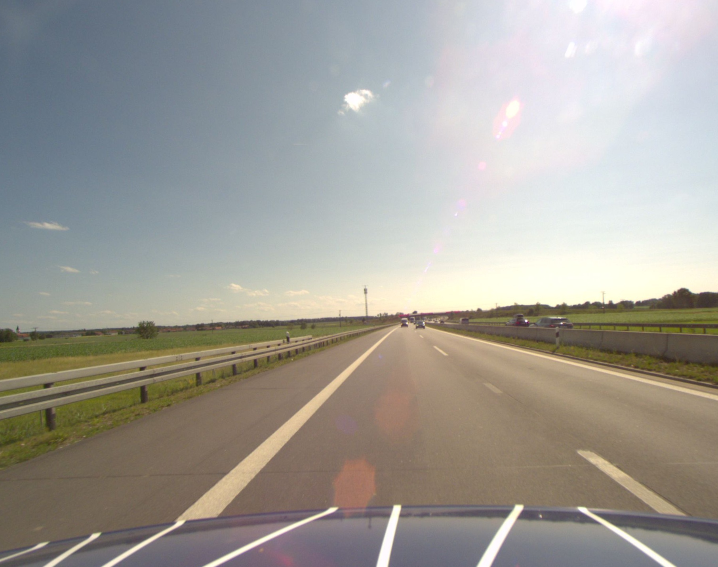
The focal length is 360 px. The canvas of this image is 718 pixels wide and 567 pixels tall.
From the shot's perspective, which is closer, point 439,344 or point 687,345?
point 687,345

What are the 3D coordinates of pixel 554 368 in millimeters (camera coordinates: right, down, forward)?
(6390, 2714, 10911)

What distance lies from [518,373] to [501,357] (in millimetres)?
4415

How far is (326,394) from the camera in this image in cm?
847

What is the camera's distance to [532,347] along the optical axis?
689 inches

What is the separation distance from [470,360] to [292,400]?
27.0ft

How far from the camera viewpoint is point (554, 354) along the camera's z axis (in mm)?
14635

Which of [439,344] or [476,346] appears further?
[439,344]

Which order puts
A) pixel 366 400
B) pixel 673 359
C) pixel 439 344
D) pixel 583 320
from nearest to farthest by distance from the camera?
pixel 366 400 < pixel 673 359 < pixel 583 320 < pixel 439 344

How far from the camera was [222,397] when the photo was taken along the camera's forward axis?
28.0 ft

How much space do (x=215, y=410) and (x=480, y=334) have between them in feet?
91.2

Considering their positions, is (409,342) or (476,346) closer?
(476,346)

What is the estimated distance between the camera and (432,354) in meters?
16.6

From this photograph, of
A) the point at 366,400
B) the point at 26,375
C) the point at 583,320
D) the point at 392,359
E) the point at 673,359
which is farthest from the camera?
the point at 26,375

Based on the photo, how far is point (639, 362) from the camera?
33.4 feet

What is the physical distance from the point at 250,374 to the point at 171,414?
5.60 metres

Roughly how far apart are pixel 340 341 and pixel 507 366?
20077 mm

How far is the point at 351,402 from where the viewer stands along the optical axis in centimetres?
744

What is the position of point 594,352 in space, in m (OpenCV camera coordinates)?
(9.40, 2.69, 13.25)

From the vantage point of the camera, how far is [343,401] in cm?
748

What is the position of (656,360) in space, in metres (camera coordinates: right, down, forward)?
(9.05, 2.27, 9.86)

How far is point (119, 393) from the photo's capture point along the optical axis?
7.23 meters

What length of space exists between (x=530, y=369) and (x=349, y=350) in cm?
1205
